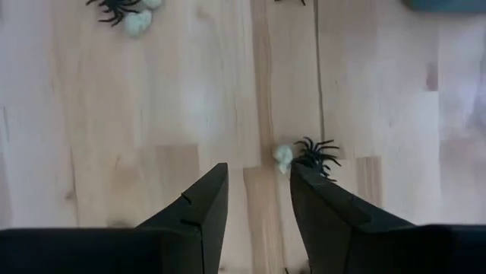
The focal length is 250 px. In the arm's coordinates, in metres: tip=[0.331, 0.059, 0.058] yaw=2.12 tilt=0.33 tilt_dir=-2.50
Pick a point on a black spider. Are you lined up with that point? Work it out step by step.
Black spider: at (317, 155)
Spot straight below the gripper: (259, 158)
Error right in the picture: about 0.042 m
Error up in the picture: about 0.003 m
Picture right, in the arm's axes = (cos(yaw), sin(yaw)) = (cos(2.12), sin(2.12)) = (-0.522, 0.853)
Picture up, in the arm's axes = (-sin(yaw), cos(yaw)) = (-0.853, -0.522)
Move = error right * picture right + error up * picture up = 0.042 * (-0.522, 0.853) + 0.003 * (-0.853, -0.522) = (-0.024, 0.034) m
Target = tip + move = (0.331, 0.059) + (-0.024, 0.034) = (0.307, 0.093) m
Distance to move = sqrt((-0.024)^2 + 0.034^2) = 0.042 m
Lined up (within 0.02 m)? 0.042 >= 0.02, so no
